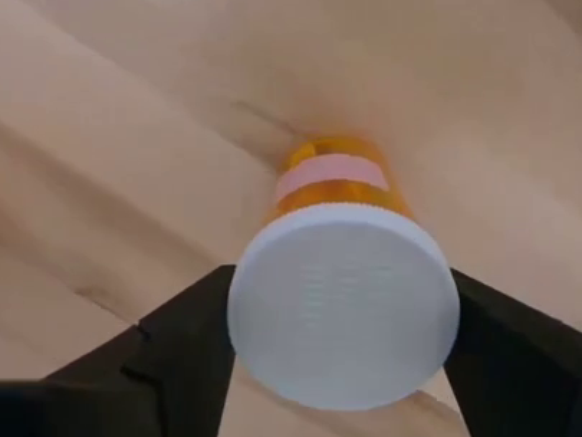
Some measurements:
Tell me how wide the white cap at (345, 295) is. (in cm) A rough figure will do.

about 4 centimeters

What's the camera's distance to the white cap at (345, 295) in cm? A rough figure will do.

about 9 centimeters

